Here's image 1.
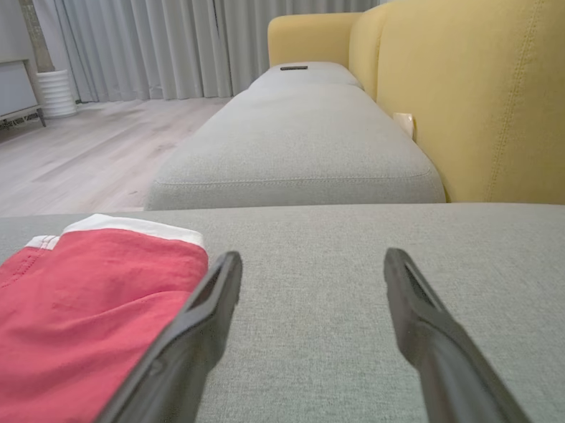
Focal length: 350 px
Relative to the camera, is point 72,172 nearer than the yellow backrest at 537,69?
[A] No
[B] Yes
A
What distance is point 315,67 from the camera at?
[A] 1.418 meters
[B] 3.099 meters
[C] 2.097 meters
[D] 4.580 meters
C
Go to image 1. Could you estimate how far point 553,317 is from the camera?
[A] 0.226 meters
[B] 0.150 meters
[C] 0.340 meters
A
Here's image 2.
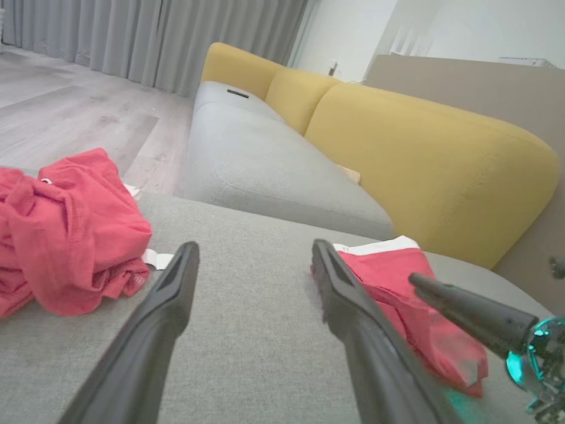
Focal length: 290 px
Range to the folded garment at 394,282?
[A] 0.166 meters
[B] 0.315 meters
B
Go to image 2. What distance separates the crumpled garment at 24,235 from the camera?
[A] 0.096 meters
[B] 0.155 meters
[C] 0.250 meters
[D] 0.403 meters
B
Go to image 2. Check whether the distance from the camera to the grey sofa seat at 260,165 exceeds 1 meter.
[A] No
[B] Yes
A
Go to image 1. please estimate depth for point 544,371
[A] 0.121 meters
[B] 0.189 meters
B
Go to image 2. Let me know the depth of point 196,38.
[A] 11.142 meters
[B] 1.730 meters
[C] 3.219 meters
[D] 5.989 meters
C
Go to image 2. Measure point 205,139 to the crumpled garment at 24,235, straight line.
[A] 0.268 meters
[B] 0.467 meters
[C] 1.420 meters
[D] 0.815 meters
D
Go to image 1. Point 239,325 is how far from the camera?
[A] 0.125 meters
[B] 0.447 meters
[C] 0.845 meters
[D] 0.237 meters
D
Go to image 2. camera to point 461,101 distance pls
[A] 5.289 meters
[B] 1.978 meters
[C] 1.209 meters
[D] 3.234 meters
C
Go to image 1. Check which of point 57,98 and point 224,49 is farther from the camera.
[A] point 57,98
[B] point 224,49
B
